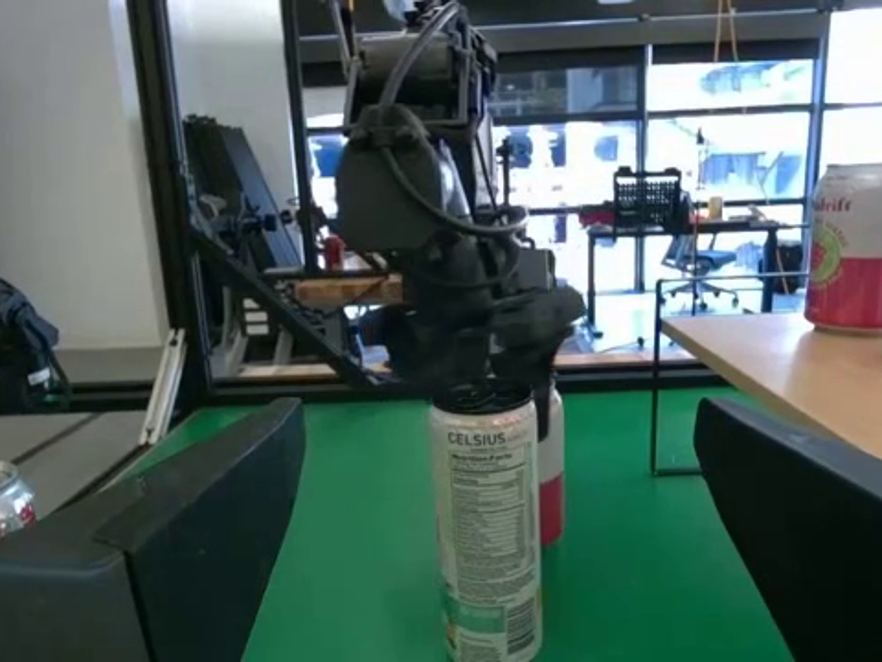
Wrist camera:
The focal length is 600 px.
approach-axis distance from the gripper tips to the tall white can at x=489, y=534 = 13.2 centimeters
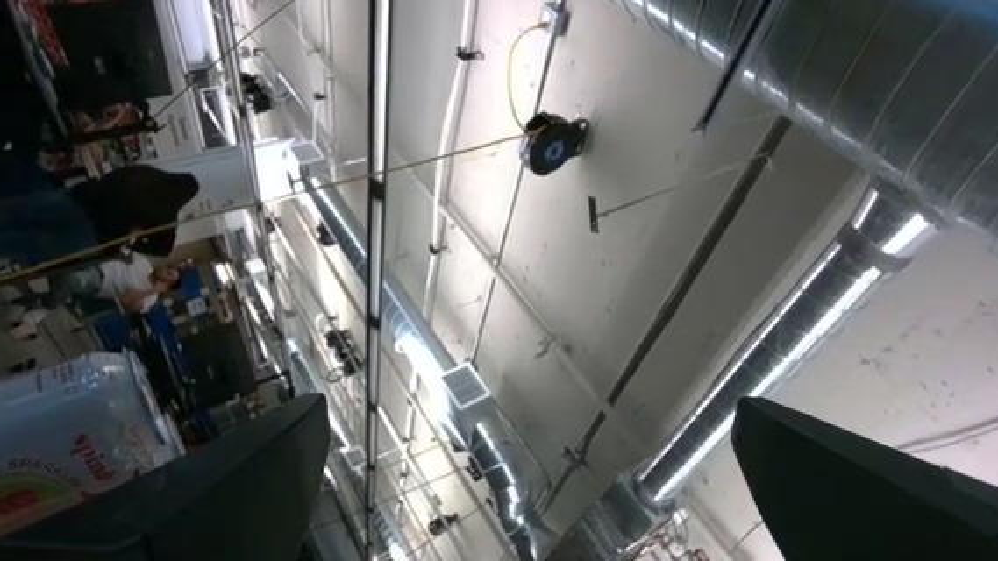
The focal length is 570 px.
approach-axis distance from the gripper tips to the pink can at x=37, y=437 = 8.8 centimeters
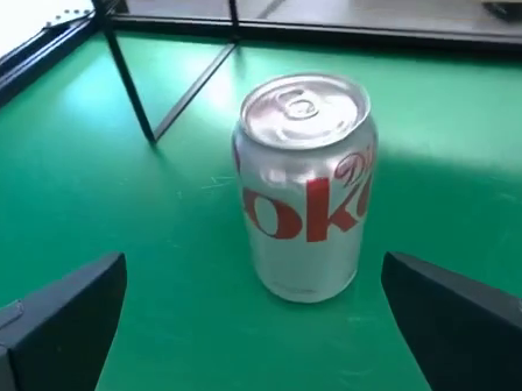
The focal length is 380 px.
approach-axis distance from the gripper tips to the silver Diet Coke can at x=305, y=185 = 5.4 centimeters
